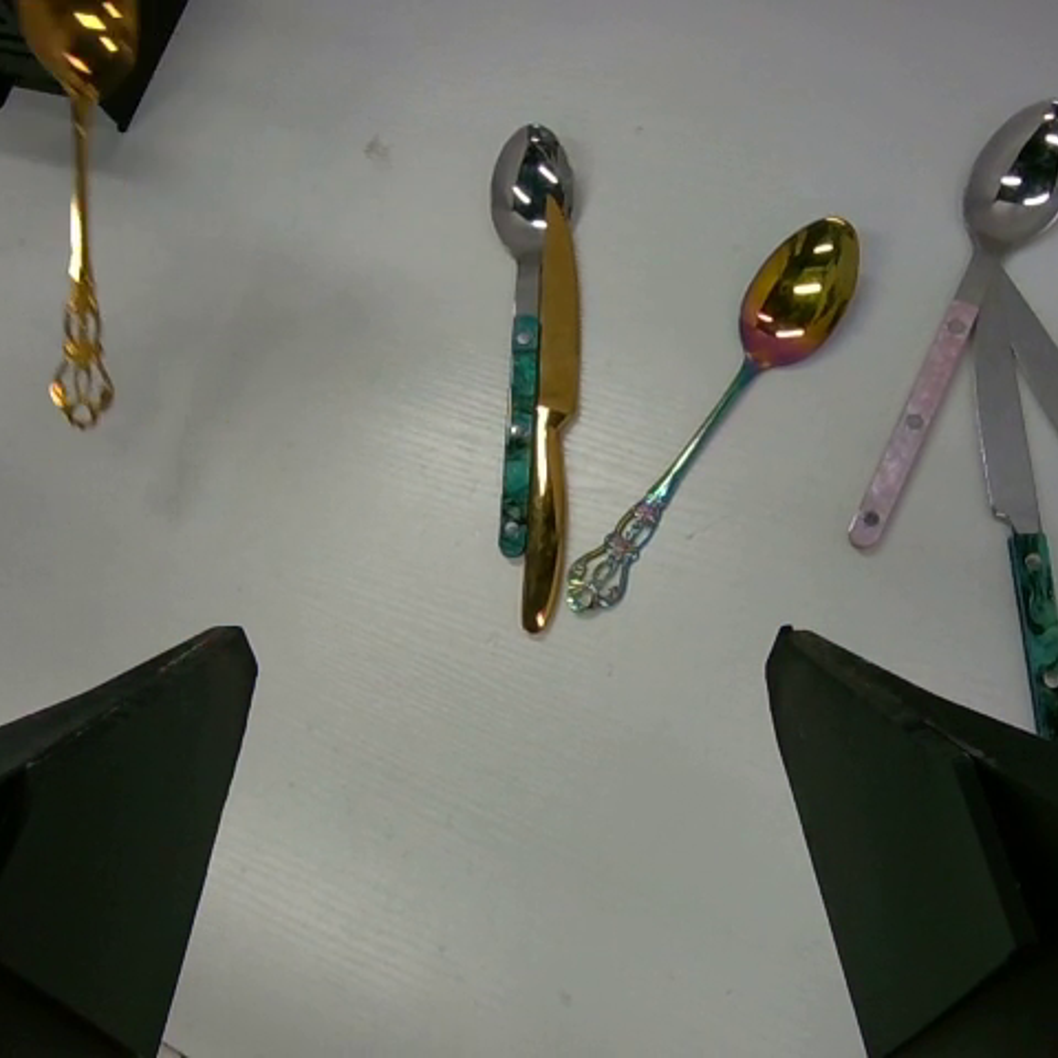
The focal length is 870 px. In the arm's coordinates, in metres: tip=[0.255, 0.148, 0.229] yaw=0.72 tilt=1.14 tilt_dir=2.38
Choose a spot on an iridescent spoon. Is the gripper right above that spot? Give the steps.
Iridescent spoon: at (803, 287)
Going straight down, the gripper lands at: (626, 718)
Gap right in the picture ≈ 0.086 m
Gap up in the picture ≈ 0.176 m
Picture right, in the arm's axes = (cos(yaw), sin(yaw)) = (cos(0.72), sin(0.72)) = (0.752, 0.659)
Picture up, in the arm's axes = (-sin(yaw), cos(yaw)) = (-0.659, 0.752)
Move = gap right × picture right + gap up × picture up = 0.086 × (0.752, 0.659) + 0.176 × (-0.659, 0.752) = (-0.051, 0.189) m
New position = tip + move = (0.255, 0.148) + (-0.051, 0.189) = (0.204, 0.337) m
Length of the move = √((-0.051)² + 0.189²) = 0.196 m
Lined up (within 0.02 m)? 0.196 ≥ 0.02, so no
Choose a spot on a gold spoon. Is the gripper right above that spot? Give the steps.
Gold spoon: at (82, 42)
Going straight down, the gripper lands at: (626, 718)
Gap right in the picture ≈ -0.191 m
Gap up in the picture ≈ 0.258 m
Picture right, in the arm's axes = (cos(yaw), sin(yaw)) = (cos(0.72), sin(0.72)) = (0.752, 0.659)
Picture up, in the arm's axes = (-sin(yaw), cos(yaw)) = (-0.659, 0.752)
Move = gap right × picture right + gap up × picture up = -0.191 × (0.752, 0.659) + 0.258 × (-0.659, 0.752) = (-0.314, 0.068) m
New position = tip + move = (0.255, 0.148) + (-0.314, 0.068) = (-0.059, 0.216) m
Length of the move = √((-0.314)² + 0.068²) = 0.321 m
Lined up (within 0.02 m)? 0.321 ≥ 0.02, so no
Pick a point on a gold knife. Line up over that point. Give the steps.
Gold knife: at (558, 397)
Going straight down, the gripper lands at: (626, 718)
Gap right in the picture ≈ -0.024 m
Gap up in the picture ≈ 0.145 m
Picture right, in the arm's axes = (cos(yaw), sin(yaw)) = (cos(0.72), sin(0.72)) = (0.752, 0.659)
Picture up, in the arm's axes = (-sin(yaw), cos(yaw)) = (-0.659, 0.752)
Move = gap right × picture right + gap up × picture up = -0.024 × (0.752, 0.659) + 0.145 × (-0.659, 0.752) = (-0.114, 0.093) m
New position = tip + move = (0.255, 0.148) + (-0.114, 0.093) = (0.141, 0.241) m
Length of the move = √((-0.114)² + 0.093²) = 0.147 m
Lined up already (within 0.02 m)? 0.147 ≥ 0.02, so no
